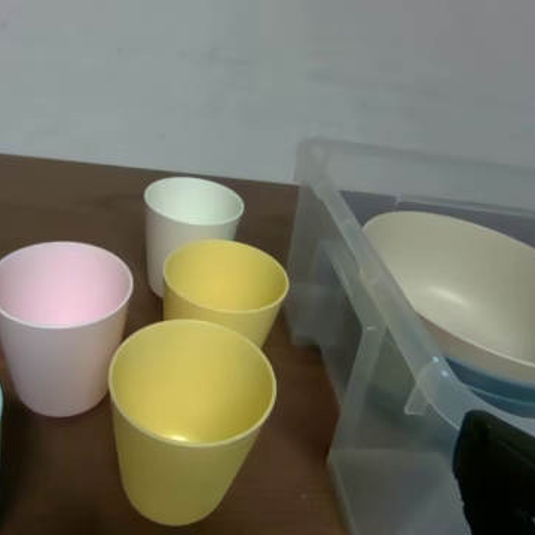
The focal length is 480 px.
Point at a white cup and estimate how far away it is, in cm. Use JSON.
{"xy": [193, 207], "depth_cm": 39.0}
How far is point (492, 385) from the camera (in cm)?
24.7
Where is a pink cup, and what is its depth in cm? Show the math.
Pixel: (58, 287)
Opposite edges: (47, 244), (94, 405)
Size in pixels = sqrt((94 - 47)^2 + (405 - 244)^2) = 168 px
Physical size ≈ 9.9 cm
Depth = focal length * physical size / size in pixels = 480 * 9.9 / 168 = 28.3 cm
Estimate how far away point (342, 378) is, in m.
0.320
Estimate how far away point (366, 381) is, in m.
0.231
